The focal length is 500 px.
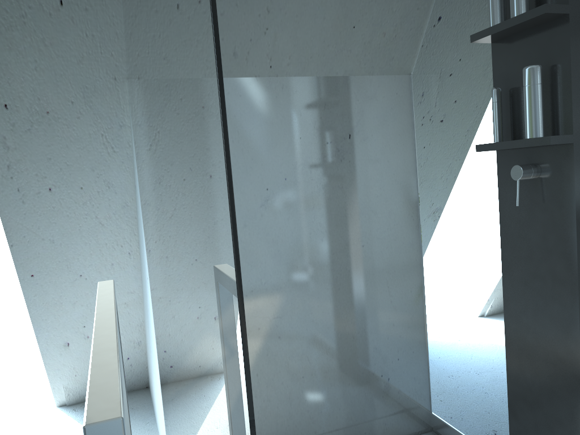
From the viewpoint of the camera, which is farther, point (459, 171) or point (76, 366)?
point (76, 366)

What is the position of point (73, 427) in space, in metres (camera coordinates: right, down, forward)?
(-0.96, 0.93, 2.22)

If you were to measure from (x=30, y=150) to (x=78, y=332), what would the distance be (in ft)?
3.04

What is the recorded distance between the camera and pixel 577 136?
1.18 m

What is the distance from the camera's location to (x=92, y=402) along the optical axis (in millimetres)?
422

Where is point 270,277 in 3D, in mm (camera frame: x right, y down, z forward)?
(-67, 204, 1716)

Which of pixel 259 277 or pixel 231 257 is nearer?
pixel 231 257

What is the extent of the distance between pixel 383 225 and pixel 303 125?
47 cm

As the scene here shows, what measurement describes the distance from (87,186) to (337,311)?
98 centimetres

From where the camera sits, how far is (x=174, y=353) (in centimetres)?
102

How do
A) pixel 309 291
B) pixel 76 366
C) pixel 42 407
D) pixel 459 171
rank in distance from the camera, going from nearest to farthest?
pixel 459 171 → pixel 309 291 → pixel 76 366 → pixel 42 407

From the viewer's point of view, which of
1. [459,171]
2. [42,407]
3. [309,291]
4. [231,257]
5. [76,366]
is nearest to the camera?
[231,257]

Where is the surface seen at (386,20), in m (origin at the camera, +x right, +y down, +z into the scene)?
(0.32, -0.66, 1.68)

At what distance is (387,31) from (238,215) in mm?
805

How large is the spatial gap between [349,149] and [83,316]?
51.3 inches

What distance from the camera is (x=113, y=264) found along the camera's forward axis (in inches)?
78.0

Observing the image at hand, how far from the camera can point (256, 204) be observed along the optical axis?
1.68 m

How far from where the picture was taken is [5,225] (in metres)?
1.71

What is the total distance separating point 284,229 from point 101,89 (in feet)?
2.39

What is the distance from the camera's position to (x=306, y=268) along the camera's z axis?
176 cm

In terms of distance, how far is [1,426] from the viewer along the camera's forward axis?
229cm

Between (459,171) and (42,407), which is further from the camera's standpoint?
(42,407)

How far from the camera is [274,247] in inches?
67.6
